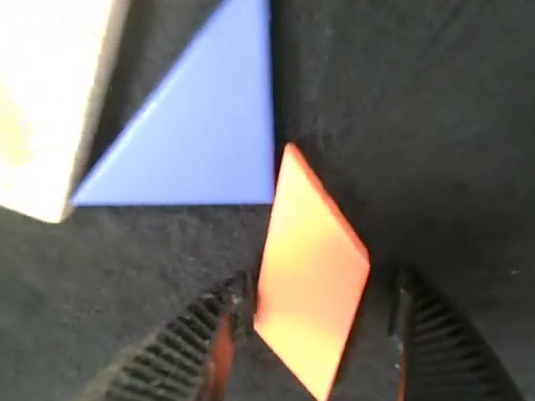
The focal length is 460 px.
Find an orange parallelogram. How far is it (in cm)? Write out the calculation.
Position in the image: (315, 258)
Edges: (262, 265), (364, 285)
Apparent span = sqrt((364 - 262)^2 + (285 - 265)^2) = 104 px
Actual span: about 2.6 cm
Distance from the camera = focal length * actual span / apparent span = 460 * 2.6 / 104 = 11.5 cm
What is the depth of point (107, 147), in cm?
10.7
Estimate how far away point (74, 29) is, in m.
0.089
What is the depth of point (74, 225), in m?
0.117
